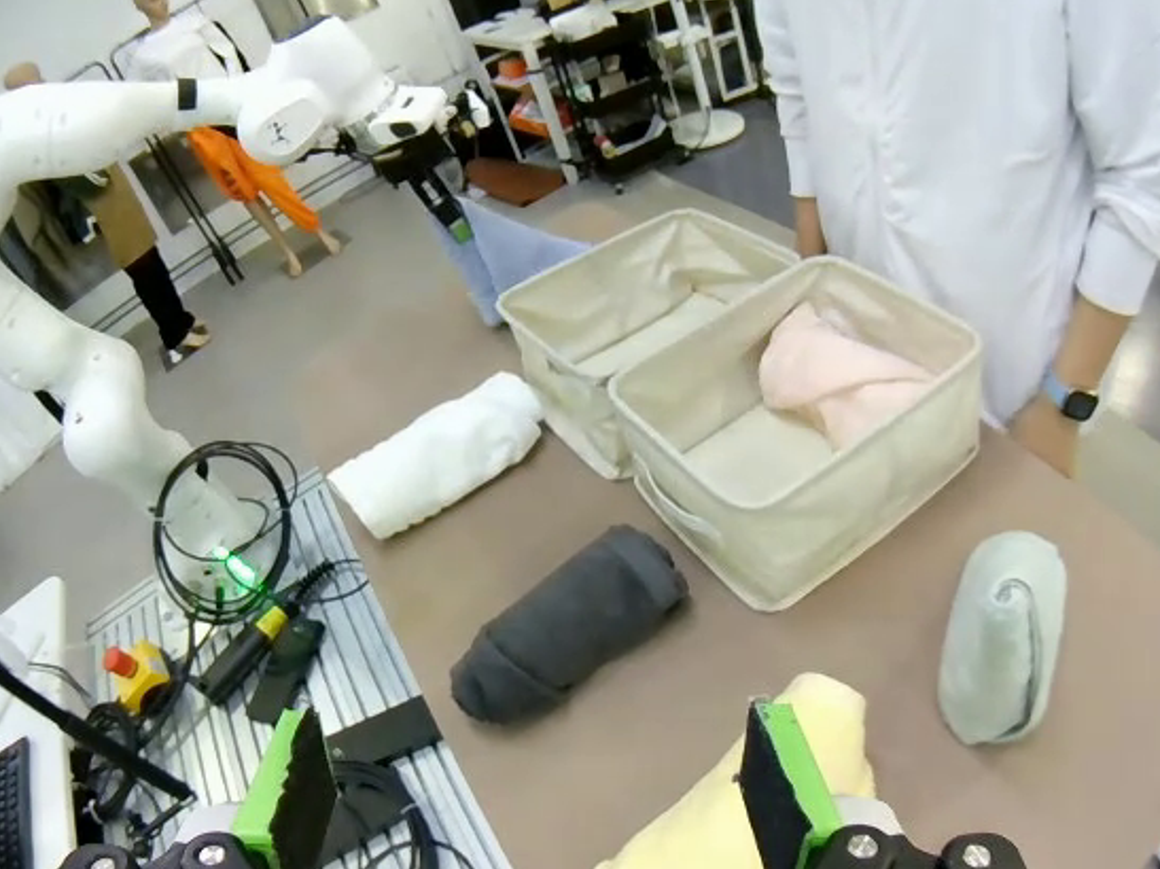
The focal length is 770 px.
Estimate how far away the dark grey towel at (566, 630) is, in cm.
63.5
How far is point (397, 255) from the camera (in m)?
3.384
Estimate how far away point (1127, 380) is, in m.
1.633
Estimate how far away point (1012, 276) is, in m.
0.628
